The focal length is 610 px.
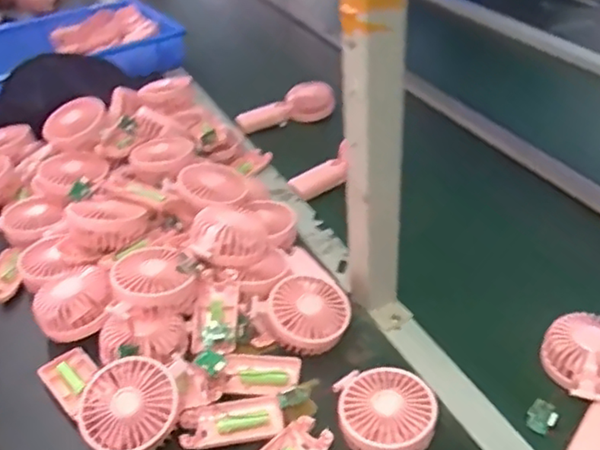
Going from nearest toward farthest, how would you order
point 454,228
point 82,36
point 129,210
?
point 129,210, point 454,228, point 82,36

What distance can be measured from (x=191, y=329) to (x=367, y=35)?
35.7 cm

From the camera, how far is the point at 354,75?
0.549 meters

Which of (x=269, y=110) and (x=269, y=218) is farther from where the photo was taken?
(x=269, y=110)

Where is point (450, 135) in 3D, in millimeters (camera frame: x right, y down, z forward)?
(208, -124, 829)

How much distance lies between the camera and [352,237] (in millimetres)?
650

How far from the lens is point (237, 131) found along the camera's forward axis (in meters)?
0.969

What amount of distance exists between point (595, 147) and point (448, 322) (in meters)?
0.546

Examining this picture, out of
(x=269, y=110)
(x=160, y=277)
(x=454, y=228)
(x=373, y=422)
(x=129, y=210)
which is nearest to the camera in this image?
(x=373, y=422)

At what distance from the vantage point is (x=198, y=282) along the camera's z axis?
667mm

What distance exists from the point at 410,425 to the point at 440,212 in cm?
39.7

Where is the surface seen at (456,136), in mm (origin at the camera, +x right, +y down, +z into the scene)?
(217, -122, 831)

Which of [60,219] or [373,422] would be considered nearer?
[373,422]

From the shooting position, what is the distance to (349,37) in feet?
1.741

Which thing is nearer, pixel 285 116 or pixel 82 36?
pixel 285 116

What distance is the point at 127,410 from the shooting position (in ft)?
1.827

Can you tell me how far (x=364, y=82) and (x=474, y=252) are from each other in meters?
0.435

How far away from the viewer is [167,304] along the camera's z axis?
2.098ft

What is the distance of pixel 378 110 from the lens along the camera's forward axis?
0.554 meters

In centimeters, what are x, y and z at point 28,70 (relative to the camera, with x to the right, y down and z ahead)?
(-47.9, -27.3, 111.7)

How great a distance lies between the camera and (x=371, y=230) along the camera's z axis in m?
0.640

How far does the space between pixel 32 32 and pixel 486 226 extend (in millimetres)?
1108

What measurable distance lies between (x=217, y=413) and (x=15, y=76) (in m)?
0.808
